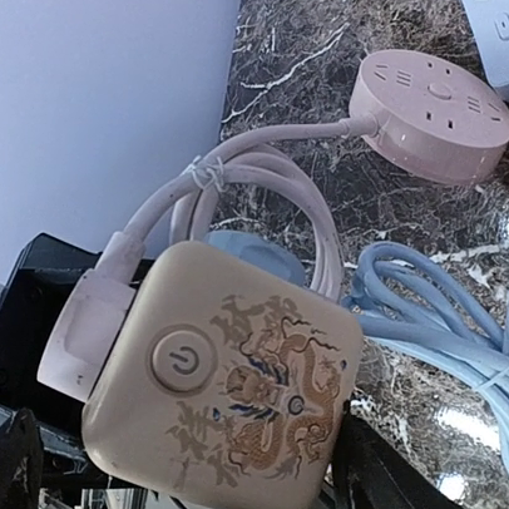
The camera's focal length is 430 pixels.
* **lateral and vertical gripper move to the socket seen at x=446, y=131 (mm; use signs: + is right and down):** 126, -49
* **the socket seen at x=446, y=131 distance to camera (mm):** 190
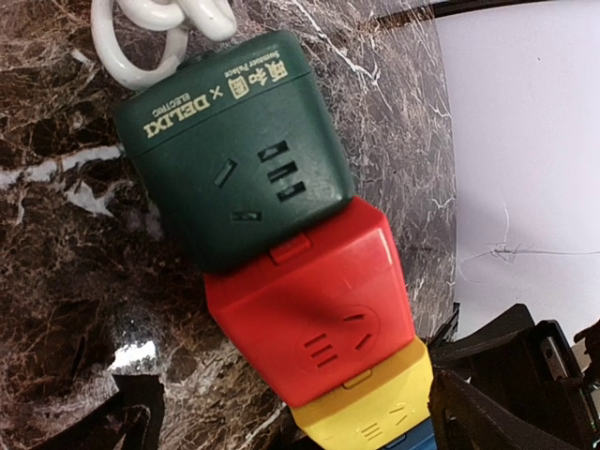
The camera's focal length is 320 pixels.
* **lateral and vertical gripper move to the dark green cube seen at x=232, y=144 (mm; positive means right and down):** -18, -74
* **the dark green cube seen at x=232, y=144 distance to camera (mm):** 80
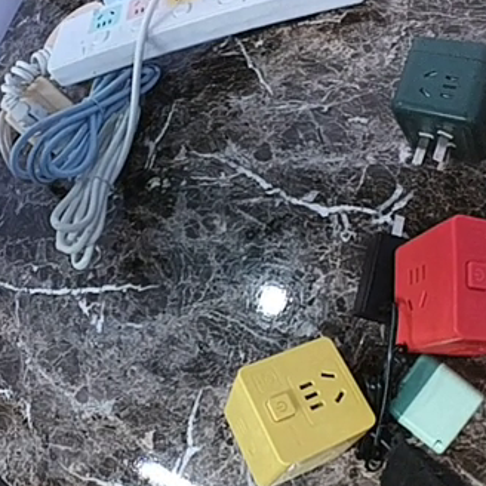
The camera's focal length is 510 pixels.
* **lateral and vertical gripper move to the green socket cube seen at x=449, y=83 (mm; use signs: + is right and down):** 158, -50
* **the green socket cube seen at x=449, y=83 distance to camera (mm):** 258
